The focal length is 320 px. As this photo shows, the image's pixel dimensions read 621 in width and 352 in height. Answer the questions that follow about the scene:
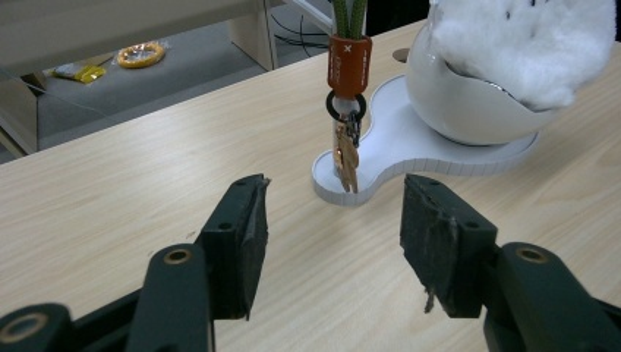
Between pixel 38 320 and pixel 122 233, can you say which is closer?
pixel 38 320

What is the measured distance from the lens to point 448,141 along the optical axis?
0.298 metres

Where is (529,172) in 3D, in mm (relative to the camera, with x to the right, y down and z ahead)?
(198, -4, 286)

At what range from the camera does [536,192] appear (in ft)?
0.885

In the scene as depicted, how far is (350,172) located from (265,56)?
5.461ft

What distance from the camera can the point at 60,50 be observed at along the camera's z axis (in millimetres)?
1149

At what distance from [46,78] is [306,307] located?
7.705 ft

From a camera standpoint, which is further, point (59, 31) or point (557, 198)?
point (59, 31)

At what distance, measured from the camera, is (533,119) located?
0.784 feet

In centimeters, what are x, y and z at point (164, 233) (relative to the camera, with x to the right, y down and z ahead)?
(-11.9, 4.7, 25.9)

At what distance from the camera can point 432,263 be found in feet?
0.277

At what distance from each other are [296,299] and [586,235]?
0.223 m

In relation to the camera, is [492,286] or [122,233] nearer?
[492,286]

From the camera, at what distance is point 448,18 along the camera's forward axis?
221mm

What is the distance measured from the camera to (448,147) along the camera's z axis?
0.957ft

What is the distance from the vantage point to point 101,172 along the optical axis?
0.314 m

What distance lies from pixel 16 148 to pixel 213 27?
149.0 cm

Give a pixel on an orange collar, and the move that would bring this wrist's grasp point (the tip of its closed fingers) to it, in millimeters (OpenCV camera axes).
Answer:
(349, 55), offset (13, -79, 73)
